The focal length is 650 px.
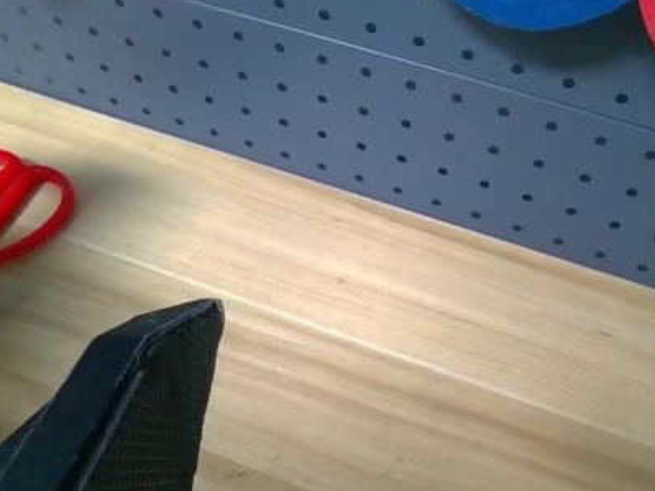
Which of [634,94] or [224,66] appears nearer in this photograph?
[634,94]

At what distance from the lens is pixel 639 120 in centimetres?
28.9

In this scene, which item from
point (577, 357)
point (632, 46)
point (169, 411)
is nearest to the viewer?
point (169, 411)

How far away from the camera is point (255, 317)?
337 mm

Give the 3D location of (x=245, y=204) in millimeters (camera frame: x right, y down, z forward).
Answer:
(-48, -24, 392)

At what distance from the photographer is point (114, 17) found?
1.288ft

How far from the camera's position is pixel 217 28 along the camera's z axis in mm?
361

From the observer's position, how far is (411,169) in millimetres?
370

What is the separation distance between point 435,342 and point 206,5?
214mm

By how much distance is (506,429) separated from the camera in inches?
11.48

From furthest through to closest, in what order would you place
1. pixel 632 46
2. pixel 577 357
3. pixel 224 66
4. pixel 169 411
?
pixel 224 66, pixel 577 357, pixel 632 46, pixel 169 411

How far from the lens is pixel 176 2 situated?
361 mm

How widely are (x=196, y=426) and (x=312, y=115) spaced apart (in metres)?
0.299

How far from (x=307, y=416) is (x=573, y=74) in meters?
0.198

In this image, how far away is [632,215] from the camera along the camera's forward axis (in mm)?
326

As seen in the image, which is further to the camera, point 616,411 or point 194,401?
point 616,411

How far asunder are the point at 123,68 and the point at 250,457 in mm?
259

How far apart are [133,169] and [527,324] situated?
25.4 centimetres

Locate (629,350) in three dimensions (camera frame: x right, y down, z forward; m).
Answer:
(0.156, 0.054, 0.320)

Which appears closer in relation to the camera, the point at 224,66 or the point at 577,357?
the point at 577,357

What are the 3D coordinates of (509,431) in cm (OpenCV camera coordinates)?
(8.5, 8.7, 29.2)

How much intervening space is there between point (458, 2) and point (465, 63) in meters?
0.042

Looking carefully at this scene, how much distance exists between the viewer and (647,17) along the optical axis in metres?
0.228
